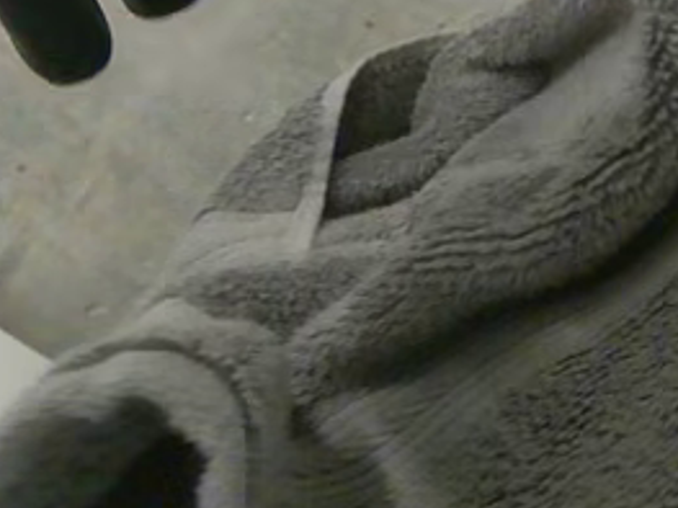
camera to the spot at [509, 264] distance pls
[millimetres] Roughly is fine.
197mm
What's the as-the-crow-flies distance from the spot at [140, 377] to the spot at [509, 264]? [millimetres] Roughly is fine.
86mm
From the camera's point of view, how much farther is the spot at [326, 308] than the spot at [400, 457]? [millimetres] Roughly is fine.
37mm
quick q: the spot at [547, 390] under 400mm from the cam? Write 1 for yes and 0 for no.
1
The spot at [424, 269] is further than the spot at [140, 377] by how much? [millimetres] Roughly is fine.
71mm
